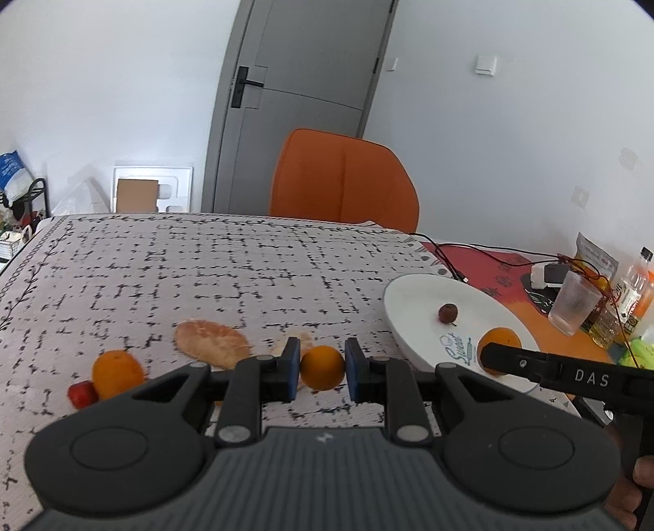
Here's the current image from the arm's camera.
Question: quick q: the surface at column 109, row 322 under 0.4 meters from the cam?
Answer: Yes.

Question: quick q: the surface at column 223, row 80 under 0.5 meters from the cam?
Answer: No.

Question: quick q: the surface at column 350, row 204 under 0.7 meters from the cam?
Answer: No.

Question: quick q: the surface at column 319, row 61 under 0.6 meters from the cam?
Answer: No.

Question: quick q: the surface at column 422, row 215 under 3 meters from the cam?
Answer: Yes.

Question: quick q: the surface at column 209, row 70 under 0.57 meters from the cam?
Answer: No.

